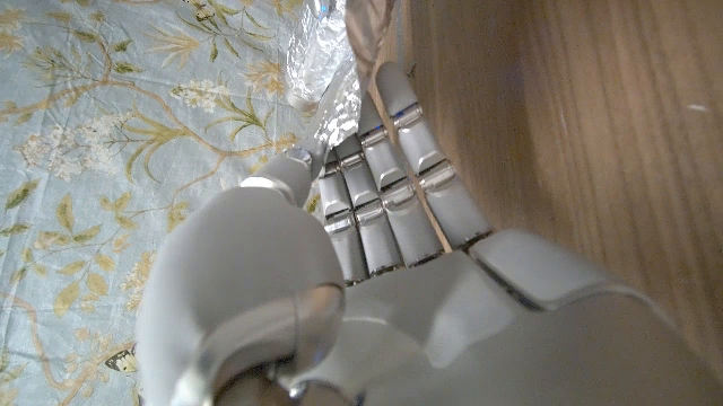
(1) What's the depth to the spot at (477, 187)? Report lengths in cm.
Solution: 22.1 cm
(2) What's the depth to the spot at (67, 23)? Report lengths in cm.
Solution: 47.3 cm
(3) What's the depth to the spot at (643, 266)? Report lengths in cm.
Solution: 12.0 cm
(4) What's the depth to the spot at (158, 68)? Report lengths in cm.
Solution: 50.2 cm
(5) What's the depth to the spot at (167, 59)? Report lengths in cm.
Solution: 51.4 cm
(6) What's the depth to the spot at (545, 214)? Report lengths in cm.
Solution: 16.5 cm
